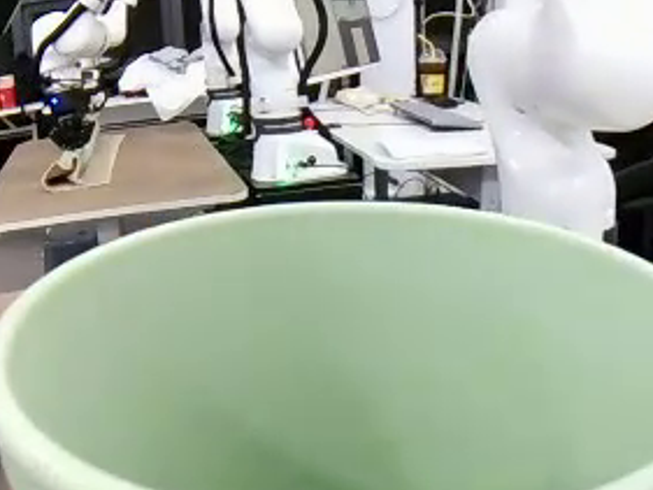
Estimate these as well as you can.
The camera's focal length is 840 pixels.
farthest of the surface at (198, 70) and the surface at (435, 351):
the surface at (198, 70)
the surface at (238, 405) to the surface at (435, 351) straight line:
0.03 m
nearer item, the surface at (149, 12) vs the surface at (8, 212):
the surface at (8, 212)
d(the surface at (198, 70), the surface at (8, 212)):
1.88 m
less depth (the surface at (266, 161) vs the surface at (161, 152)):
the surface at (266, 161)
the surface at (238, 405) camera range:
0.13 m
